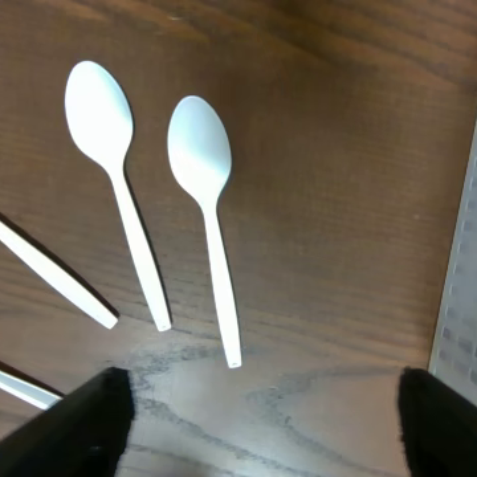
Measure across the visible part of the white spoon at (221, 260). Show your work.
Actual size ≈ 16.8 cm
Edge pixels: (188, 96), (241, 360)
Apparent size = √((241 - 188)² + (360 - 96)²) = 269 px
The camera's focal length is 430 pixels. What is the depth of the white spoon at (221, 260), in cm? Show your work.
Depth = focal length · actual size / apparent size = 430 · 16.8 / 269 = 26.9 cm
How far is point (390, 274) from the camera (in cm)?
27.9
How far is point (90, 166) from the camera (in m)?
0.262
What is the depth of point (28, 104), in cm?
25.8
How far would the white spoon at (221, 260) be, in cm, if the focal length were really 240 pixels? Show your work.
Depth = focal length · actual size / apparent size = 240 · 16.8 / 269 = 15.0 cm
